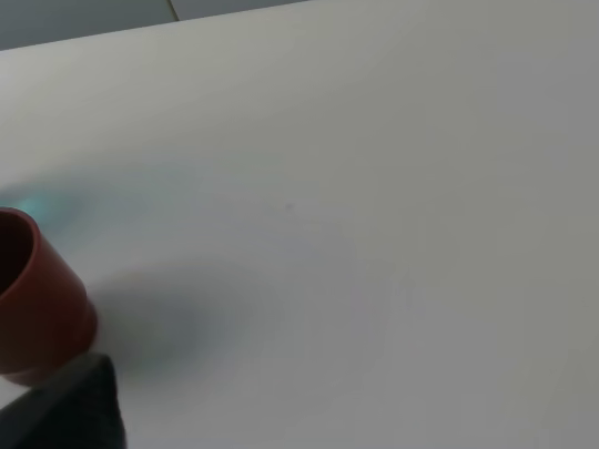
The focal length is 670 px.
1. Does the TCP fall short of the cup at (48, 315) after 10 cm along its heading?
yes
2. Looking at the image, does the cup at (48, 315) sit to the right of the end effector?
no
